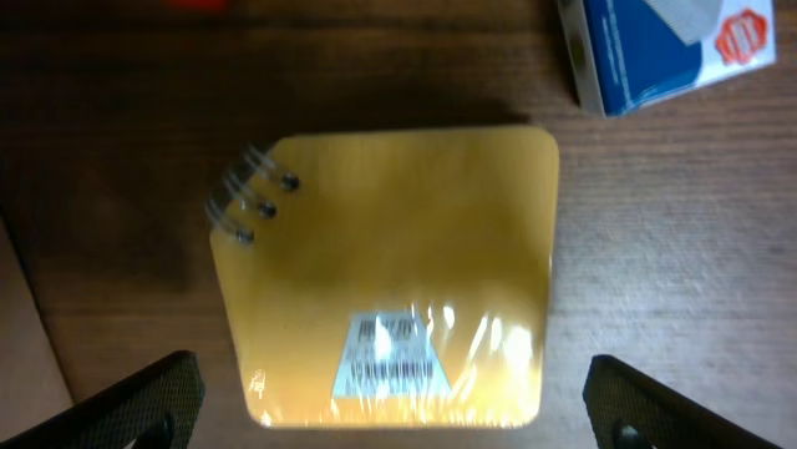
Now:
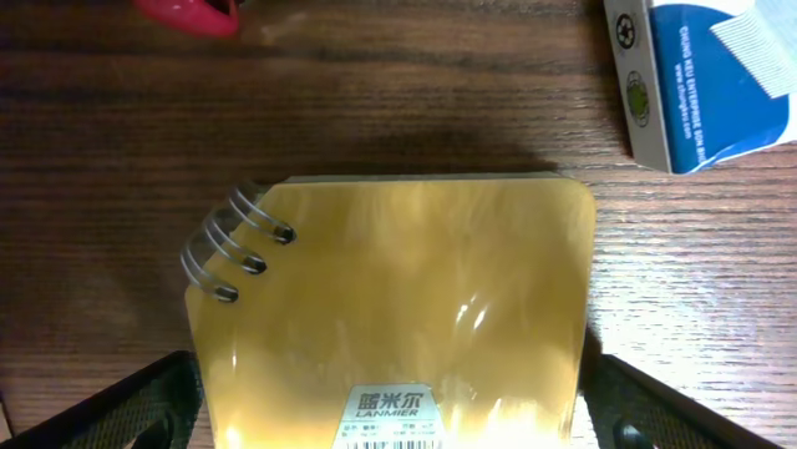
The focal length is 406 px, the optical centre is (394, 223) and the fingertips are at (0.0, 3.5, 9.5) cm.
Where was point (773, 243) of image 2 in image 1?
[712, 182]
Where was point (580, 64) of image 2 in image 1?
[530, 23]
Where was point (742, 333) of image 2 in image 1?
[687, 265]
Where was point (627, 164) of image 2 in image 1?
[575, 112]
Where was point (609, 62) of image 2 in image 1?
[555, 20]
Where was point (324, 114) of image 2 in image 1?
[308, 76]
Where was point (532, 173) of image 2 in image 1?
[501, 125]
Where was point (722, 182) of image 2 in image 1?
[664, 127]
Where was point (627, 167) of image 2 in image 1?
[576, 116]
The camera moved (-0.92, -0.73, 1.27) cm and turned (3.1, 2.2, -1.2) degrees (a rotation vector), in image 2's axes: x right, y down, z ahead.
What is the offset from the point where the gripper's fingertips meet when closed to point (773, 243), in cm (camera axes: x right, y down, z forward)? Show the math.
Same point in image 1: (712, 182)
Lens distortion: small
With the camera's turn undone = (712, 182) rotated by (-3.1, -2.2, 1.2) degrees = (687, 211)
Parallax in x = 687 - 773 = -86 px
Pixels from centre = 687 - 394 = 293 px
Depth = (focal length * move right - pixels from centre * move ahead) / parallax = (406 * (-0.92) - 293 * 1.27) / (-86) = (-373.52 - 372.11) / (-86) = -745.63 / (-86) = 8.7 cm
Right of the camera = (x - centre x) * depth / focal length = (773 - 394) * 8.7 / 406 = 8.1 cm
Down from the camera = (y - centre y) * depth / focal length = (243 - 223) * 8.7 / 406 = 0.4 cm
From the fingertips = (right, down, depth) - fingertips = (8.1, 0.4, 8.7) - (0.0, 3.5, 9.5) = (8.1, -3.1, -0.8) cm
Between the fingers? no
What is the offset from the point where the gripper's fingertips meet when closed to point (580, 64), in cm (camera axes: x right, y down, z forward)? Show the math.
Same point in image 1: (530, 23)
Lens distortion: small
With the camera's turn undone = (530, 23) rotated by (-3.1, -2.2, 1.2) degrees = (514, 54)
Parallax in x = 514 - 580 = -66 px
Pixels from centre = 514 - 394 = 120 px
Depth = (focal length * move right - pixels from centre * move ahead) / parallax = (406 * (-0.92) - 120 * 1.27) / (-66) = (-373.52 - 152.4) / (-66) = -525.92 / (-66) = 8.0 cm
Right of the camera = (x - centre x) * depth / focal length = (580 - 394) * 8.0 / 406 = 3.7 cm
Down from the camera = (y - centre y) * depth / focal length = (64 - 223) * 8.0 / 406 = -3.1 cm
From the fingertips = (right, down, depth) - fingertips = (3.7, -3.1, 8.0) - (0.0, 3.5, 9.5) = (3.7, -6.6, -1.5) cm
Between the fingers? no
